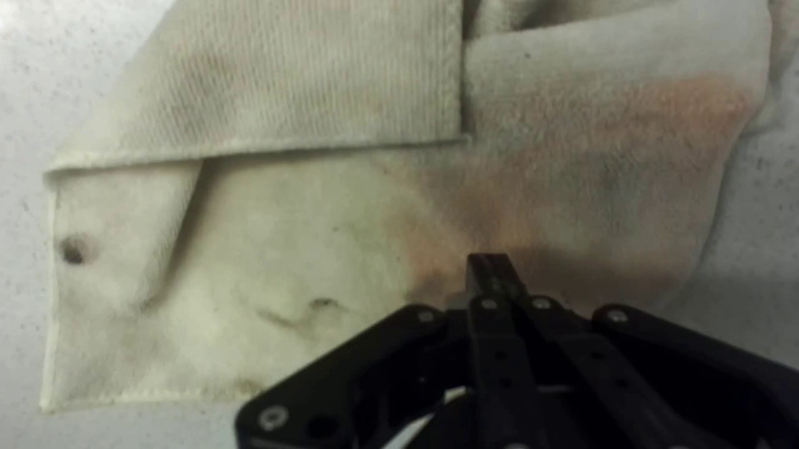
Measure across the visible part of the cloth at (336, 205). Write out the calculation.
Real size ≈ 26.4 cm
Edges: (52, 205), (715, 205)
Apparent size = 715 - 52 = 663 px
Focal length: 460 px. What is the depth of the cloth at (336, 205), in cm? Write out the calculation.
Distance from the camera = focal length · real size / apparent size = 460 · 26.4 / 663 = 18.3 cm
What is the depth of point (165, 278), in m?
0.22
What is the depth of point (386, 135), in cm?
16.7
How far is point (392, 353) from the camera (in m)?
0.10
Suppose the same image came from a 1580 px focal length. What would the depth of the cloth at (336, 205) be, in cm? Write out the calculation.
Distance from the camera = focal length · real size / apparent size = 1580 · 26.4 / 663 = 62.9 cm
